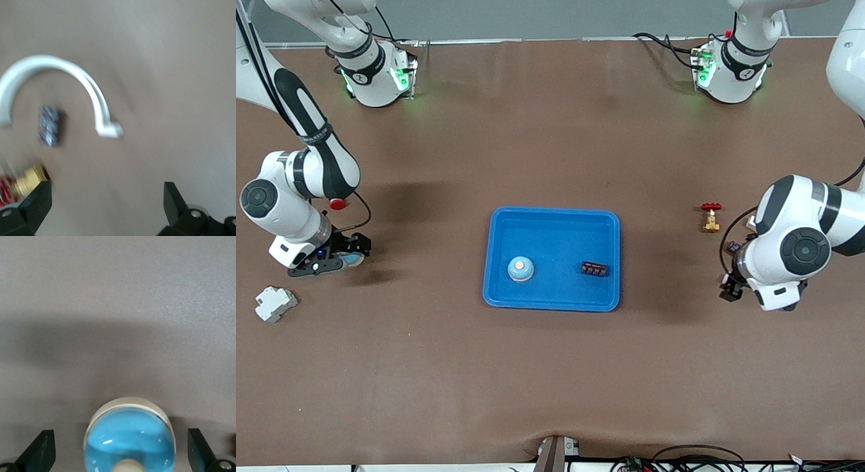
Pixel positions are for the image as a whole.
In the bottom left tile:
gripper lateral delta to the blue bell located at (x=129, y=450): 0.007 m to the right
